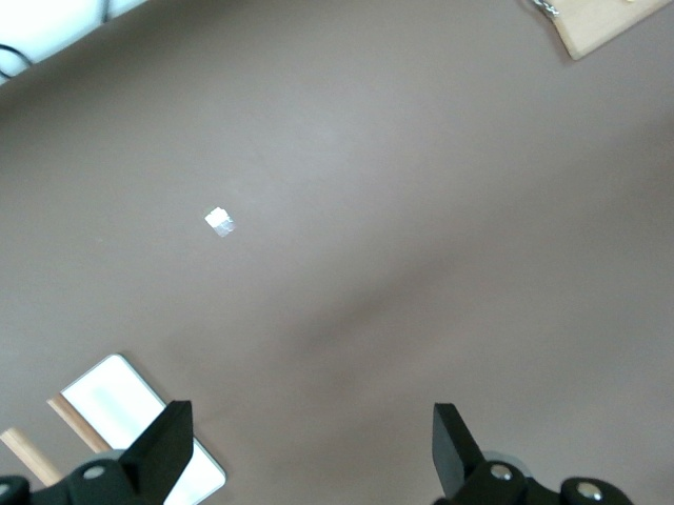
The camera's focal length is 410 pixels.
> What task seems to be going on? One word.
Unclear
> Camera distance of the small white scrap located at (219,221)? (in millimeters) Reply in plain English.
Looks like 540 millimeters.
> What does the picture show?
A plain grey-brown surface seen past two black gripper fingers, with a small shiny white scrap, a white panel by wooden pieces, and a pale wooden board at the top right corner.
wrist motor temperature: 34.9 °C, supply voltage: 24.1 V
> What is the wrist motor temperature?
34.9 °C
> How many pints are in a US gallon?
8 pints
